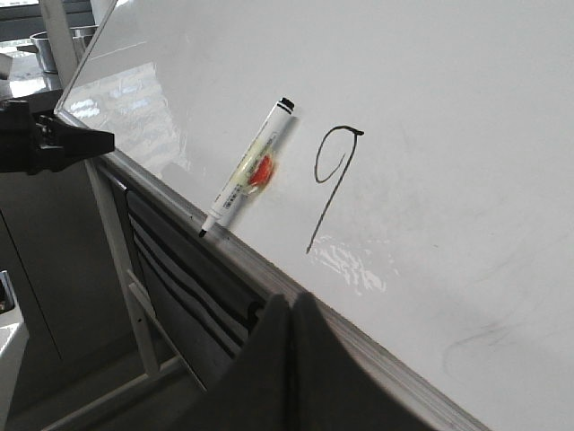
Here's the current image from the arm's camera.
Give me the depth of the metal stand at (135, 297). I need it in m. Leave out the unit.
1.008
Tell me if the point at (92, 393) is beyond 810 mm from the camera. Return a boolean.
true
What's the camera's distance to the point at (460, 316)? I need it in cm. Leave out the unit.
24.5
